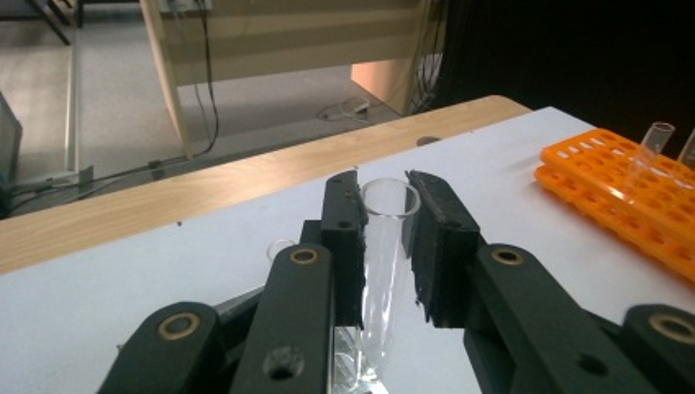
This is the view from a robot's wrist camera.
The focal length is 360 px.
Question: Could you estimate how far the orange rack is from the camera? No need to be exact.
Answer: 0.34 meters

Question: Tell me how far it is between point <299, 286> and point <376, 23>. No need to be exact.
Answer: 1.77 meters

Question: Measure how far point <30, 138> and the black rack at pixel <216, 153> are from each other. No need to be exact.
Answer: This image doesn't seem to have a black rack in it.

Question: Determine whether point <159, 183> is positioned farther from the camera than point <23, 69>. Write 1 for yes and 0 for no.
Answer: 0

